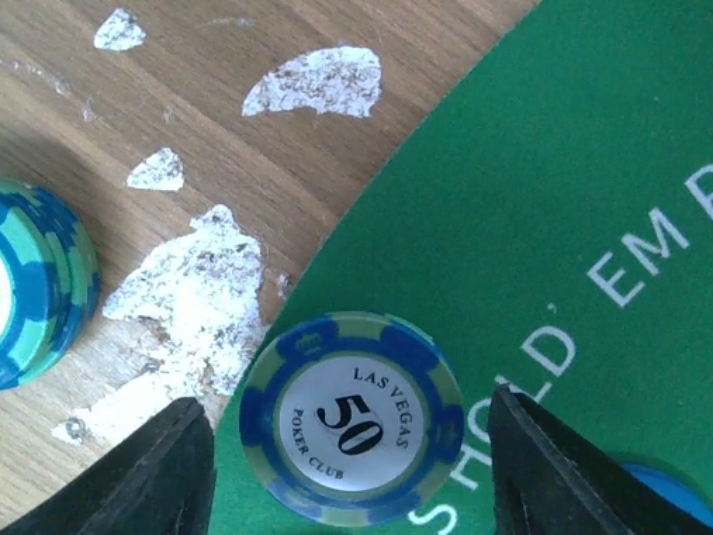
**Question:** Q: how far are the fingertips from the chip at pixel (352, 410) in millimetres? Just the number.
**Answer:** 3

